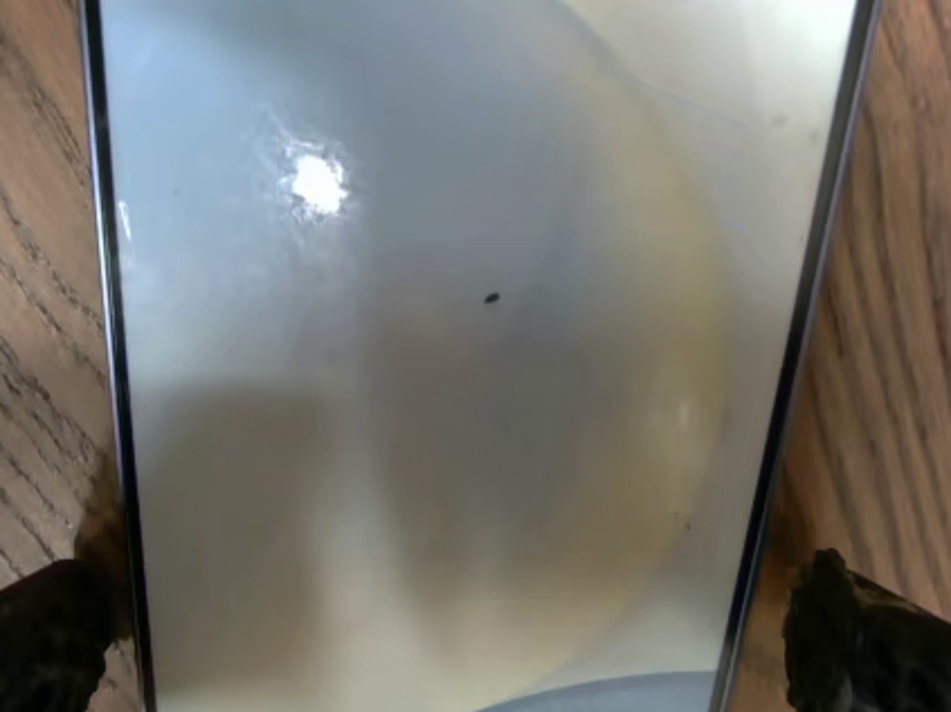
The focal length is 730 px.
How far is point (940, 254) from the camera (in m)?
0.090
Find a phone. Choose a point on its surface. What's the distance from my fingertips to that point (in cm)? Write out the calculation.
Where the fingertips would meet: pixel (451, 601), depth: about 9.5 cm
Phone: pixel (468, 149), depth: about 7.9 cm
Forward = object depth - fingertip depth = 7.9 - 9.5 = -1.6 cm
Right of the fingertips: about 0.2 cm
Down from the fingertips: about -5.5 cm
Distance = sqrt(forward^2 + right^2 + down^2) = sqrt((-1.6)^2 + 0.2^2 + (-5.5)^2) = 5.7 cm
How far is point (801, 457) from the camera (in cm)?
9.7
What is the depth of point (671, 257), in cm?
8.2
